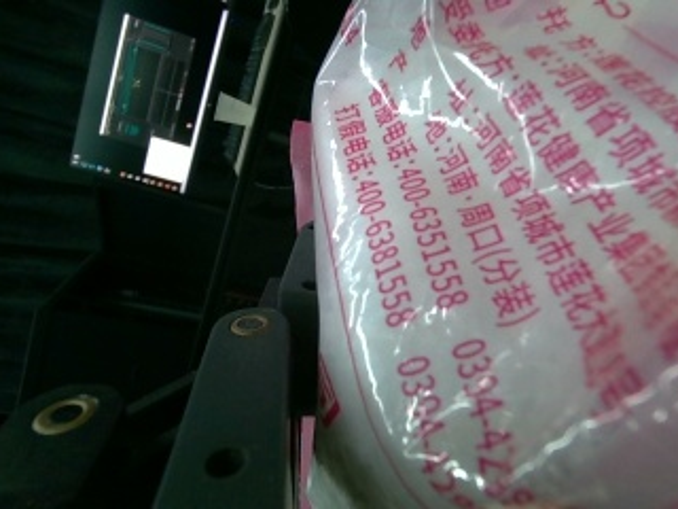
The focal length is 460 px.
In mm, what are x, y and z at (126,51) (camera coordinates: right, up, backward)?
(-828, 792, -1858)

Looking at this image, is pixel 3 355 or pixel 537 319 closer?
pixel 537 319

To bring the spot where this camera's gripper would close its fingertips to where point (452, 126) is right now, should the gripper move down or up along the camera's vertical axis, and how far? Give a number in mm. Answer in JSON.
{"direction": "up", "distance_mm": 26}

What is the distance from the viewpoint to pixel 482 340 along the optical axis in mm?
63

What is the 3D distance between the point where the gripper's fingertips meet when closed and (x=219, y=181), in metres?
1.990

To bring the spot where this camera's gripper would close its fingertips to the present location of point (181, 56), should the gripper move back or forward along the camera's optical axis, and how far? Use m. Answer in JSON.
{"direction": "forward", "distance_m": 1.771}

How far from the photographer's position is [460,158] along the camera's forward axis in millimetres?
80

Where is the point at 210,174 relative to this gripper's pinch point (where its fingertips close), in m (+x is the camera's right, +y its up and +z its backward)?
(-0.557, 0.339, -1.885)

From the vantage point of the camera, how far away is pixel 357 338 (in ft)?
0.245

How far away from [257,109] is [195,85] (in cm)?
74.8

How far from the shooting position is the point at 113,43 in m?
1.847

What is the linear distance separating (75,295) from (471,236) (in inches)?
73.35

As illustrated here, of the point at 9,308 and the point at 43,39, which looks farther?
the point at 9,308

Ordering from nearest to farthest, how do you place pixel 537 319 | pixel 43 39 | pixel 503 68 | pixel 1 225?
pixel 537 319 < pixel 503 68 < pixel 43 39 < pixel 1 225

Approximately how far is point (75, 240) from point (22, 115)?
570 mm

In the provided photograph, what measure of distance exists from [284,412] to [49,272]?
253.8 cm

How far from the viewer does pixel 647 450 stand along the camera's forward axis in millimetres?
51

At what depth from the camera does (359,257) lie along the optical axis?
8.1 cm

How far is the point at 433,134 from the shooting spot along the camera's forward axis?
8.5 centimetres

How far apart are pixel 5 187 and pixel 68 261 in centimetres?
40.6

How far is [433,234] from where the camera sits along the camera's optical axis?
0.246ft

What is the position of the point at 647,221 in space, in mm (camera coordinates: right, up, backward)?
(42, 5, -60)

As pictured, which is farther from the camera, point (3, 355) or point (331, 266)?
point (3, 355)

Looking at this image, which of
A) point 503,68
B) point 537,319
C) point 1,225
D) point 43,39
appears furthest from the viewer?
point 1,225

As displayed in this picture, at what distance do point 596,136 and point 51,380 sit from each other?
1828 millimetres

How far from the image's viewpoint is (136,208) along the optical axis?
199.8cm

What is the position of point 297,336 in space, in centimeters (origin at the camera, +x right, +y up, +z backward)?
(-0.8, -1.6, -8.9)
